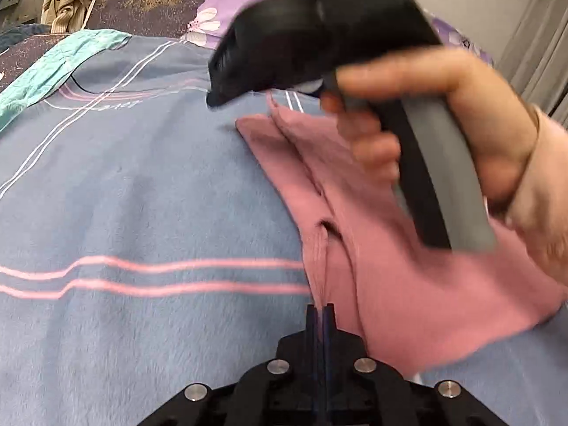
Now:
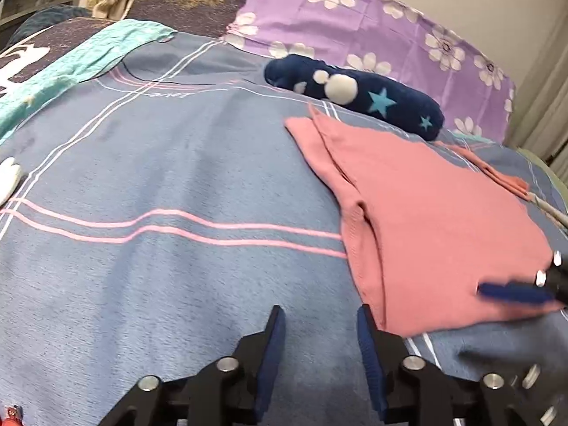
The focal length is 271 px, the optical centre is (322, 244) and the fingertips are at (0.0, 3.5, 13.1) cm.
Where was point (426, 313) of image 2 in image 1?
[414, 349]
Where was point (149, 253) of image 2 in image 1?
[77, 317]
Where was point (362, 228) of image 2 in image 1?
[327, 255]
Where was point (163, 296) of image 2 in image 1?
[95, 373]
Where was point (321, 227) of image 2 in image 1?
[276, 257]
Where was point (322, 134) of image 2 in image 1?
[283, 132]
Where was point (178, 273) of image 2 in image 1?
[108, 340]
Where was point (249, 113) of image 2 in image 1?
[198, 117]
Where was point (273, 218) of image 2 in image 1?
[215, 251]
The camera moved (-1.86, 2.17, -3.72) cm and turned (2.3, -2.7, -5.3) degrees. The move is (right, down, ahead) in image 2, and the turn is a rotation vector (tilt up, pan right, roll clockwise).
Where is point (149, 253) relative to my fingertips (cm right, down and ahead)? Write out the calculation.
Same point in image 1: (77, 317)
Lens distortion: too large to triangulate
Depth by eye ≈ 12.6 cm
Right of the camera ≈ -9.5 cm
Down from the camera ≈ 0.5 cm
From the fingertips = (right, down, depth) - fingertips = (-9.5, 0.5, 12.6) - (0.0, 3.5, 13.1) = (-9.5, -3.0, -0.5) cm
Between the fingers? no
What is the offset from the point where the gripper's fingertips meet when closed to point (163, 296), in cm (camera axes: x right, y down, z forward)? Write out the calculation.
Same point in image 1: (95, 373)
Lens distortion: too large to triangulate
Depth by eye ≈ 11.4 cm
Right of the camera ≈ -7.8 cm
Down from the camera ≈ 2.5 cm
From the fingertips = (right, down, depth) - fingertips = (-7.8, 2.5, 11.4) - (0.0, 3.5, 13.1) = (-7.8, -1.0, -1.7) cm
Between the fingers? no
